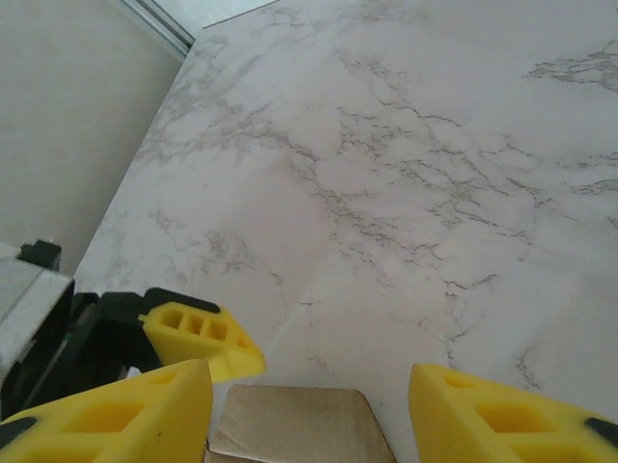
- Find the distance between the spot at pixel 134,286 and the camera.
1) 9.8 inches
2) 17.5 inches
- 2) 17.5 inches
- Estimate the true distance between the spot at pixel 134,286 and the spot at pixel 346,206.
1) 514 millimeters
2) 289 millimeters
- 2) 289 millimeters
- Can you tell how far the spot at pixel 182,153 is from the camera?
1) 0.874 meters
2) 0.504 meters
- 2) 0.504 meters
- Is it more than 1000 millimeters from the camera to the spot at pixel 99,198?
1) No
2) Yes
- 1) No
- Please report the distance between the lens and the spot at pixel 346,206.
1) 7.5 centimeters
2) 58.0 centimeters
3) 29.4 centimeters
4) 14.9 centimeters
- 3) 29.4 centimeters
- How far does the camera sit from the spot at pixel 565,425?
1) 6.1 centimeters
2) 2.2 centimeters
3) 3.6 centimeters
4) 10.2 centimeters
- 1) 6.1 centimeters
